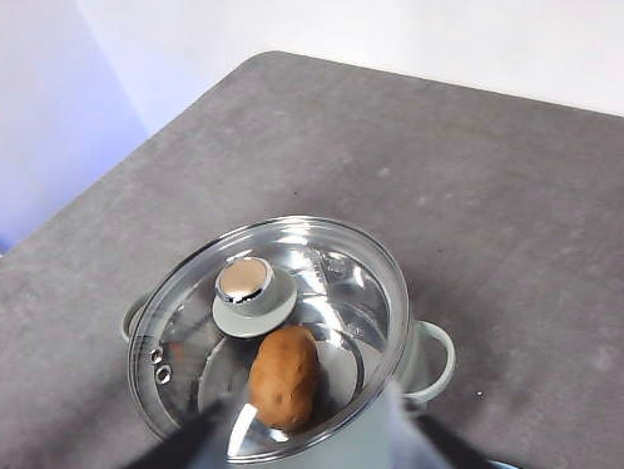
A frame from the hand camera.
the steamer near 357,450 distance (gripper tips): 303 mm
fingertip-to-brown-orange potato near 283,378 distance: 334 mm
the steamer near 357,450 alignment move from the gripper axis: right: 33 mm, down: 186 mm
